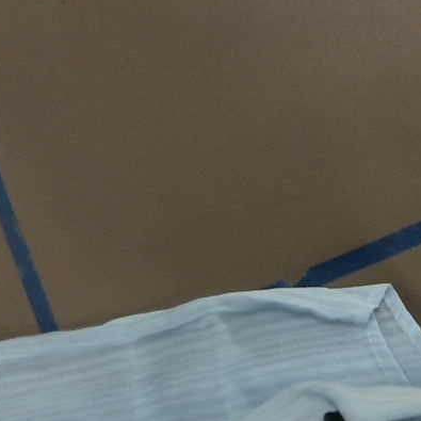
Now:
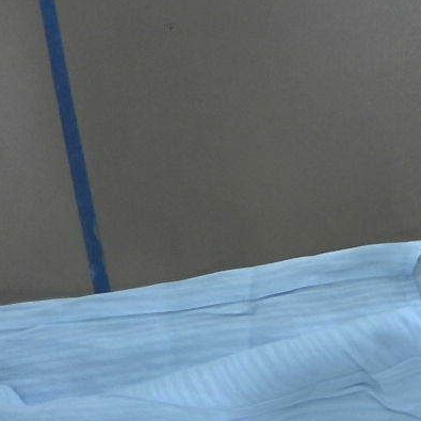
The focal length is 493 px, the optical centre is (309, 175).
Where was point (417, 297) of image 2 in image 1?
moved
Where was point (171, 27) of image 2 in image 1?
out of view
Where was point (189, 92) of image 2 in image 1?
[93, 63]
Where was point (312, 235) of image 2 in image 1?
[247, 192]
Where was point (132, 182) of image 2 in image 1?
[48, 170]
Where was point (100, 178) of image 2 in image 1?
[13, 171]
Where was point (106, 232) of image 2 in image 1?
[28, 228]
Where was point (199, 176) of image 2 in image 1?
[119, 151]
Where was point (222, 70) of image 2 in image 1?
[125, 34]
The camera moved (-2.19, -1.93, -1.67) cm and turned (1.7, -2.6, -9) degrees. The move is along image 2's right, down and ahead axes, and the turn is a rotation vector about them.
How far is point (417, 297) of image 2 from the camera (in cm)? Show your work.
Same point in image 1: it moved, so can't triangulate
Depth by eye ~ 23.9 cm
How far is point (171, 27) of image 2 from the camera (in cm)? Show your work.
Same point in image 1: out of view, so can't triangulate
Depth by eye ~ 28.3 cm
